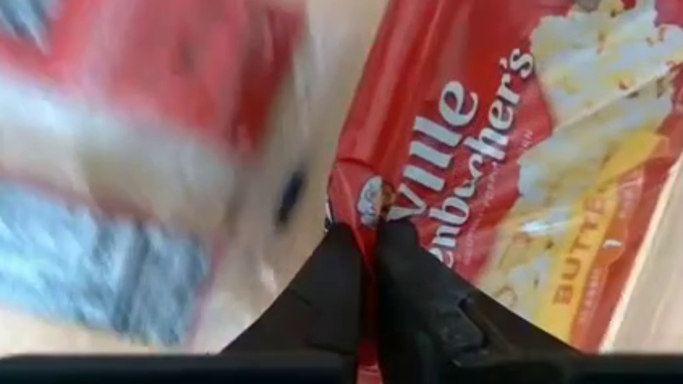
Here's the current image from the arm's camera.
When the spot at pixel (442, 354) and the spot at pixel (394, 39) are compared by distance to the camera, the closer is the spot at pixel (442, 354).
Weighing the spot at pixel (305, 253) against the spot at pixel (78, 143) for camera distance, the nearer is the spot at pixel (78, 143).
The spot at pixel (185, 140) sits 5.6 inches from the camera.
The distance from the camera to the spot at pixel (271, 174) is 6.1 inches.
The camera is separated from the spot at pixel (191, 250) by 6.0 inches.
